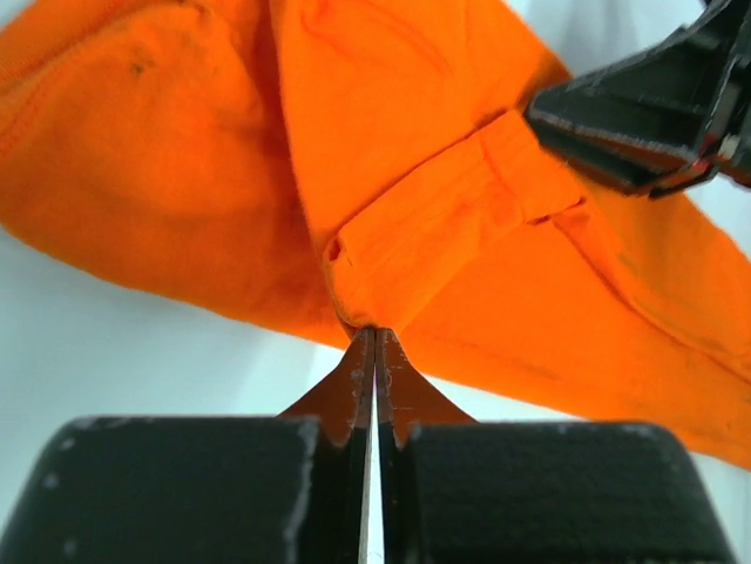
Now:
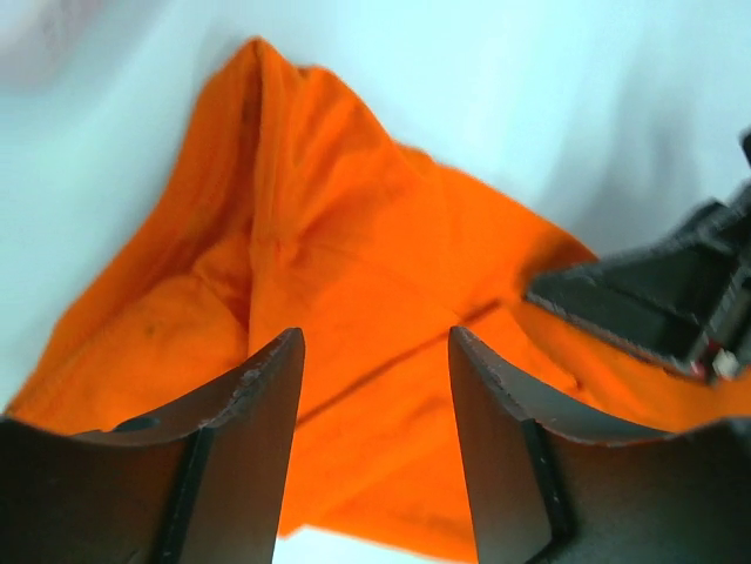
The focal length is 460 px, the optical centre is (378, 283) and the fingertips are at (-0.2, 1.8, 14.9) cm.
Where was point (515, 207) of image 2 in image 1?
[514, 17]
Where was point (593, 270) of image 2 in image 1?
[593, 80]
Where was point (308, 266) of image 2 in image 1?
[331, 22]
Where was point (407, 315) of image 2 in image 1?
[429, 107]
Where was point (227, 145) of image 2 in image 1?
out of view
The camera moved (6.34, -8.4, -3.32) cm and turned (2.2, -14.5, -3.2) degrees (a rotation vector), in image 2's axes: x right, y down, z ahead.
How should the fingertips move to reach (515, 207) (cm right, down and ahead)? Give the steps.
Match in image 1: (514, 17)
Lens distortion: small
Corrected for the turn = (514, 17) rotated by (-2.2, 14.5, 3.2) degrees = (666, 22)
Parallax in y = 22 − 207 = -185 px
Pixels from centre = 22 − 283 = -261 px
Depth = (focal length × move down − pixels from centre × move ahead) / parallax = (460 × (-8.4) − (-261) × (-3.32)) / (-185) = (-3864 − 866.52) / (-185) = -4730.52 / (-185) = 25.6 cm
Right of the camera = (x − centre x) × depth / focal length = (515 − 378) × 25.6 / 460 = 7.6 cm
Down from the camera = (y − centre y) × depth / focal length = (207 − 283) × 25.6 / 460 = -4.2 cm
Offset = (right, down, depth) − fingertips = (7.6, -4.2, 25.6) − (-0.2, 1.8, 14.9) = (7.8, -6.0, 10.7) cm
Between the fingers? no
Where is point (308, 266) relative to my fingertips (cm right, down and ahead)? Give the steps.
Match in image 1: (331, 22)
Lens distortion: small
Corrected for the turn = (331, 22) rotated by (-2.2, 14.5, 3.2) degrees = (462, 43)
Parallax in y = 43 − 266 = -223 px
Pixels from centre = 43 − 283 = -240 px
Depth = (focal length × move down − pixels from centre × move ahead) / parallax = (460 × (-8.4) − (-240) × (-3.32)) / (-223) = (-3864 − 796.8) / (-223) = -4660.8 / (-223) = 20.9 cm
Right of the camera = (x − centre x) × depth / focal length = (308 − 378) × 20.9 / 460 = -3.2 cm
Down from the camera = (y − centre y) × depth / focal length = (266 − 283) × 20.9 / 460 = -0.8 cm
Offset = (right, down, depth) − fingertips = (-3.2, -0.8, 20.9) − (-0.2, 1.8, 14.9) = (-3.0, -2.6, 6.0) cm
Between the fingers? no
